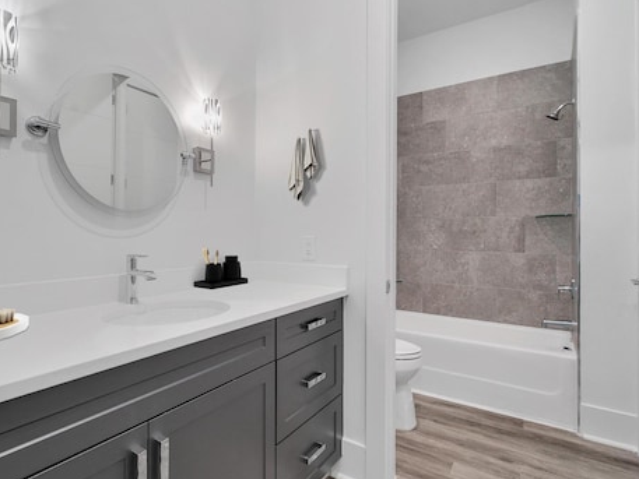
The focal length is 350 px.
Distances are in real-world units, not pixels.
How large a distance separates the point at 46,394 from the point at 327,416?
3.72ft

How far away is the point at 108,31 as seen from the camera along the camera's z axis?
1.37 metres

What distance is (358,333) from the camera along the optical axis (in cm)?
164

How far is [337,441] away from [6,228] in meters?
1.51

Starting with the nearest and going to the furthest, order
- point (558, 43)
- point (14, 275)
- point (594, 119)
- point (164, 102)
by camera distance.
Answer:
point (14, 275) < point (164, 102) < point (594, 119) < point (558, 43)

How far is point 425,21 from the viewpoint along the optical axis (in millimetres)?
2901

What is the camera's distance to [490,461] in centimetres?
176

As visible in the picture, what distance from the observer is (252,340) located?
118cm

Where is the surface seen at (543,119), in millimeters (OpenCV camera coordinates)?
(1728, -929, 2602)

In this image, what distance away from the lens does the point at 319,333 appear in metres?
1.51

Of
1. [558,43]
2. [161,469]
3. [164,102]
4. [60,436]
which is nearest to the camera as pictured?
[60,436]

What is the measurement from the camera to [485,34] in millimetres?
2816

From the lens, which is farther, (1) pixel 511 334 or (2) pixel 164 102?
(1) pixel 511 334

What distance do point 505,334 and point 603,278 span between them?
102 centimetres

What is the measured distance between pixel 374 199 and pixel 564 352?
5.50ft

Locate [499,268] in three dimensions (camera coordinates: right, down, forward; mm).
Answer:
(1476, 233, 2823)

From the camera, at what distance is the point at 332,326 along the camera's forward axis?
1593 millimetres

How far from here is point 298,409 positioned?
140 centimetres

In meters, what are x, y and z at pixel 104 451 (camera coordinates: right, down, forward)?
(-0.46, 0.46, 0.80)

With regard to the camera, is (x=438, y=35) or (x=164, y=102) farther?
(x=438, y=35)

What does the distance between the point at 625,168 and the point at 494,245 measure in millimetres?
1129

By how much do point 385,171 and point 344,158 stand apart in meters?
0.23
